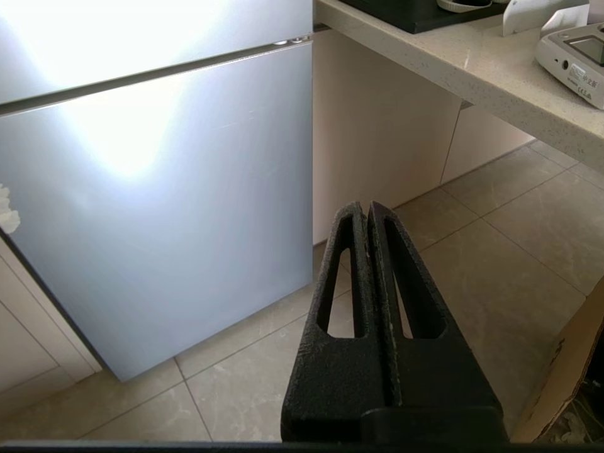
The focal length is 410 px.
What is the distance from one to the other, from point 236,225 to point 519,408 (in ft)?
2.891

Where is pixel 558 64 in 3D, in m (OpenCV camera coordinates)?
(0.346, -0.219, 0.523)

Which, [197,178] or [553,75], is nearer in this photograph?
[553,75]

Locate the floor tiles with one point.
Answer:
[492,251]

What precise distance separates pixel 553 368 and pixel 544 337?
9.35 inches

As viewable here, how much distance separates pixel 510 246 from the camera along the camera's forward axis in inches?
56.56

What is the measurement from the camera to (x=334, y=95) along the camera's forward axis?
39.78 inches

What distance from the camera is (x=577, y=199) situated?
63.00 inches

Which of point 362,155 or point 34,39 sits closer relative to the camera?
point 34,39

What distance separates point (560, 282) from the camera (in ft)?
4.307

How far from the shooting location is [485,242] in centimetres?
145.1

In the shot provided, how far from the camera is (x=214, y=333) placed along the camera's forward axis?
119.5cm

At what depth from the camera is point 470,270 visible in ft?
4.493

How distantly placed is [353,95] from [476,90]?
0.517 m

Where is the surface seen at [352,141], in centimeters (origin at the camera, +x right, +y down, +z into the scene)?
(14.4, -24.1, 114.4)

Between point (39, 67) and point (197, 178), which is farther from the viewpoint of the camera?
point (197, 178)

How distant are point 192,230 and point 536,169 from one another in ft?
5.074

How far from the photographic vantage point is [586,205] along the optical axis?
61.96 inches
